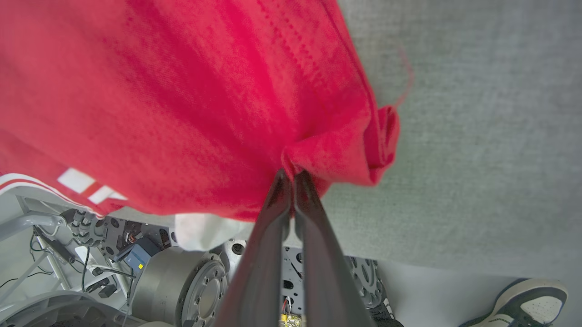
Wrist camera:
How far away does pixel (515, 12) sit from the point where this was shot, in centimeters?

Its depth is about 6.8 centimeters.

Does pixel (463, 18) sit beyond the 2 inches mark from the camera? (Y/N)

Y.

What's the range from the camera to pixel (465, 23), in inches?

Approximately 2.9 inches.

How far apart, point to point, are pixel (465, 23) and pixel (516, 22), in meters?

Best guess: 0.016 meters.

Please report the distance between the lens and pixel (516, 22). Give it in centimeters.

The camera is 7.0 centimeters from pixel (516, 22).

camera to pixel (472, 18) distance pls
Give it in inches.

That's 2.9 inches.

